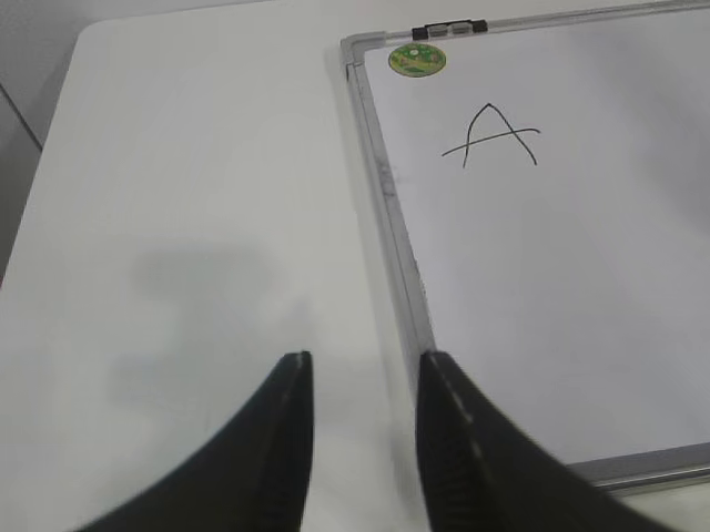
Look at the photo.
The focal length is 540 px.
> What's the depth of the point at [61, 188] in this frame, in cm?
45.5 cm
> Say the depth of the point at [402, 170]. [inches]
17.5 in
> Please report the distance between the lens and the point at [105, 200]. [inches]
17.5 in
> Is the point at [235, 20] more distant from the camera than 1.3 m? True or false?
False
